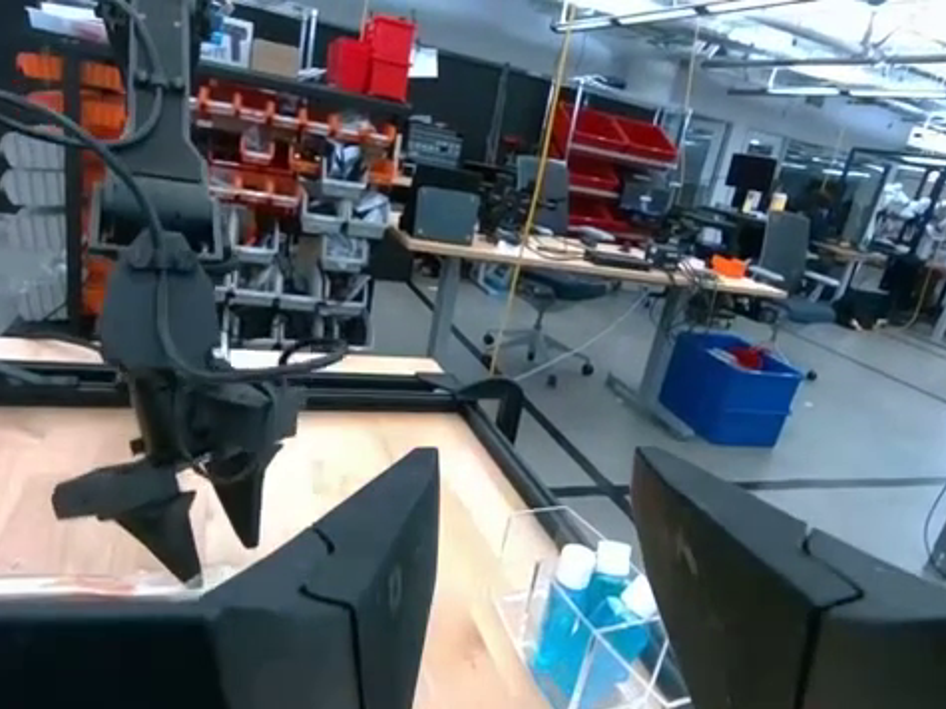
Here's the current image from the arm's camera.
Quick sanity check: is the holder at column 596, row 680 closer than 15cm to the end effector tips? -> nope
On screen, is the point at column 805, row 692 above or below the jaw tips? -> below
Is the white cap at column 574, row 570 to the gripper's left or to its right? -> right
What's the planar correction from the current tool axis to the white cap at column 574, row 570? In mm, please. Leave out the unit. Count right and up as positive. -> [55, -220]
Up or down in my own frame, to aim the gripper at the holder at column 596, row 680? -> down
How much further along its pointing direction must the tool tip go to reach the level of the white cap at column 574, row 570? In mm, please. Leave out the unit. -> 251
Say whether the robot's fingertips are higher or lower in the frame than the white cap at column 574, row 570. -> higher
